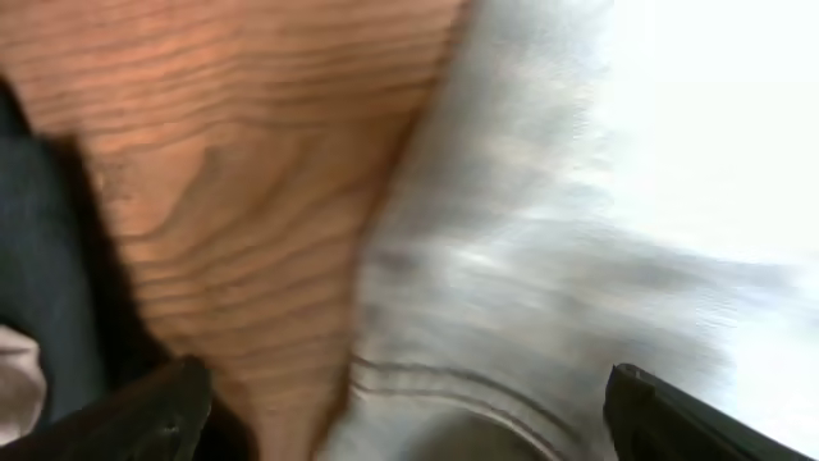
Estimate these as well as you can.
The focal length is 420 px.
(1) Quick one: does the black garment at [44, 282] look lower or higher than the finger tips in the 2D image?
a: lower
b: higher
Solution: b
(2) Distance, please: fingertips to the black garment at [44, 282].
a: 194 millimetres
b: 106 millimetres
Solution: b
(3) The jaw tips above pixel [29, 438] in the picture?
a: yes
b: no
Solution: a
